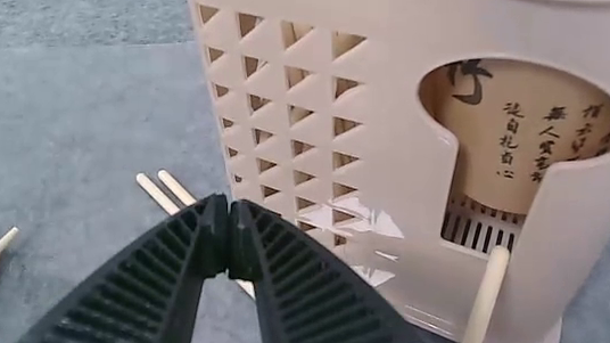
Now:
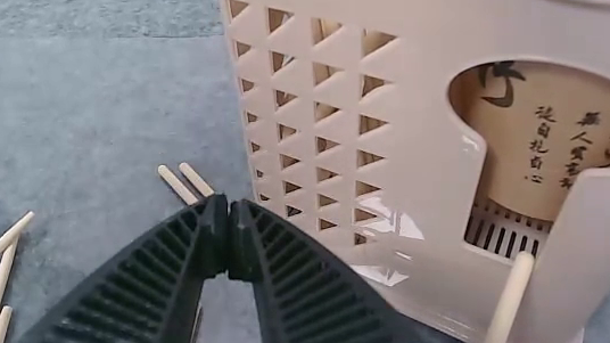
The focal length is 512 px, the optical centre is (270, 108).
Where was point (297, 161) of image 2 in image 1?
[274, 165]
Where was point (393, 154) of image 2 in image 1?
[368, 154]
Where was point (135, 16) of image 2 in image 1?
[114, 21]
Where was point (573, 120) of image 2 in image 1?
[540, 115]
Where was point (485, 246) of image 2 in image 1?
[462, 242]
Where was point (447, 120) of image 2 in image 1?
[419, 119]
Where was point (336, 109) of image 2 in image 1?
[310, 112]
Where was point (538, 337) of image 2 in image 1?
[517, 330]
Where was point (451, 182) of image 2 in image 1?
[425, 180]
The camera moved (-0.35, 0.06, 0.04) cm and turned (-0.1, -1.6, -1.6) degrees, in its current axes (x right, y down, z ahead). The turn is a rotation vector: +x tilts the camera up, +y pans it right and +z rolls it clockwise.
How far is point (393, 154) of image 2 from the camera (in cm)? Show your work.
Same point in image 1: (368, 154)
Lens distortion: small
Without the rotation = (368, 154) rotated by (0.1, 1.6, 1.6) degrees = (382, 156)
Shift in x = 382 - 393 = -11 px
Pixels from centre = 382 - 270 = 112 px
Depth = (focal length * move right - pixels from centre * move ahead) / shift = (512 * (-0.35) - 112 * 0.04) / (-11) = (-179.2 - 4.48) / (-11) = -183.68 / (-11) = 16.7 cm
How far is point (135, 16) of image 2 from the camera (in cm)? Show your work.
Same point in image 1: (114, 21)
Lens distortion: small
Without the rotation = (114, 21) rotated by (0.1, 1.6, 1.6) degrees = (132, 17)
Shift in x = 132 - 135 = -3 px, too small to triangulate
Estimated depth ~ 42.4 cm
